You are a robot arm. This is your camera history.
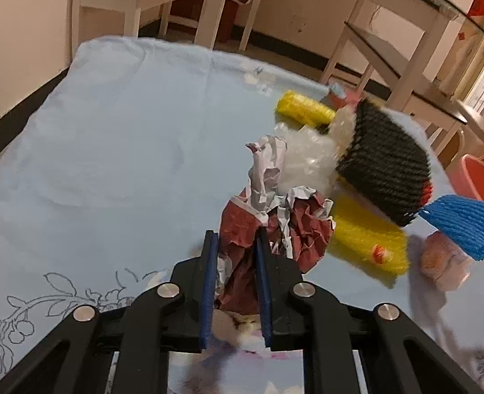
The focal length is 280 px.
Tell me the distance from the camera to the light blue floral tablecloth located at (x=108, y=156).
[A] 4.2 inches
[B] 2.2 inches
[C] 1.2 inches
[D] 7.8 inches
D
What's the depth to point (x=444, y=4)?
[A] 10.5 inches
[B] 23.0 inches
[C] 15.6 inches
C
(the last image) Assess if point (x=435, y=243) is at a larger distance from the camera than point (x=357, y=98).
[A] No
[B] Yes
A
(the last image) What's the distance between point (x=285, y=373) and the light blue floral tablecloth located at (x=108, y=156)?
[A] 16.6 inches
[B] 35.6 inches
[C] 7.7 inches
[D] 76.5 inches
C
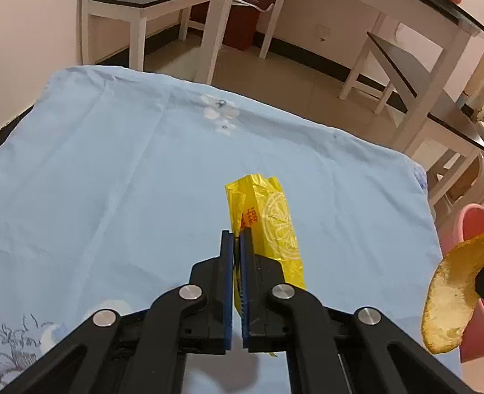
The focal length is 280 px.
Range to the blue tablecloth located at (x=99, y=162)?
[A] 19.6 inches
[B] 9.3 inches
B
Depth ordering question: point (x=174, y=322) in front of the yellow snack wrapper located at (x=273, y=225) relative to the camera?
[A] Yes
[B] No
A
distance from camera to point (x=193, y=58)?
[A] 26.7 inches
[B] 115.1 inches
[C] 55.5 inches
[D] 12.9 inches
C
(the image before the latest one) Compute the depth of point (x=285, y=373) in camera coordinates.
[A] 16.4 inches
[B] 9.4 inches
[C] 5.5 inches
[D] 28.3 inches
C
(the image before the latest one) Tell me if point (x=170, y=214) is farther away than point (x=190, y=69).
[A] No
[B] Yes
A
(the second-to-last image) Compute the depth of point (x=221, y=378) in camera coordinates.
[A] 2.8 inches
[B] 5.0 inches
B
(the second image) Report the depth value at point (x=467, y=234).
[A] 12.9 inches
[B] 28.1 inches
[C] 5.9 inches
A
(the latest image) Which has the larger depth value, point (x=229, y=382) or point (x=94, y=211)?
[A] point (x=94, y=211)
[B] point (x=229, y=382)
A
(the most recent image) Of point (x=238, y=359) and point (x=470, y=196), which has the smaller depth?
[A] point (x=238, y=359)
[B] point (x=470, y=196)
A
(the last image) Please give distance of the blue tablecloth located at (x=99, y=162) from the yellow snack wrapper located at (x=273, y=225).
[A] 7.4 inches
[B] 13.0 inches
A
